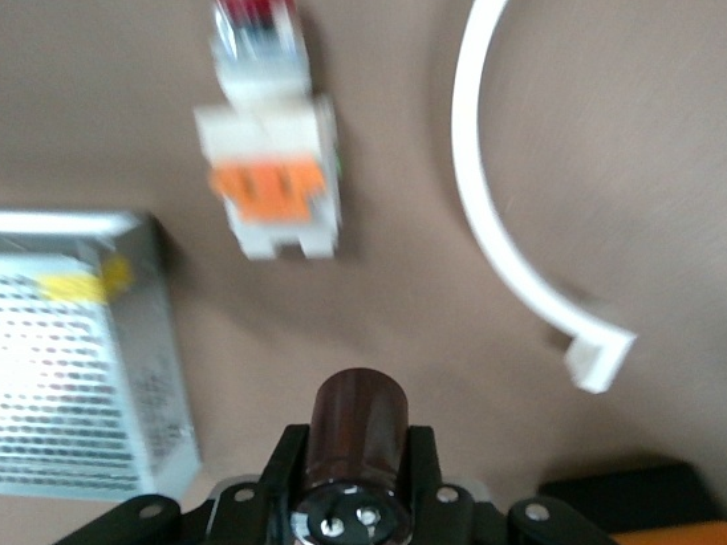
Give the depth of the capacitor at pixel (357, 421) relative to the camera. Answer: 136mm
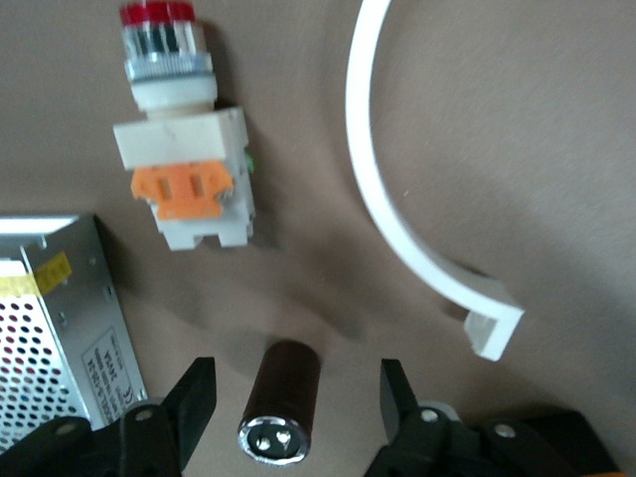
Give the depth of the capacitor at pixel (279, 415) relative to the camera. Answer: 149mm
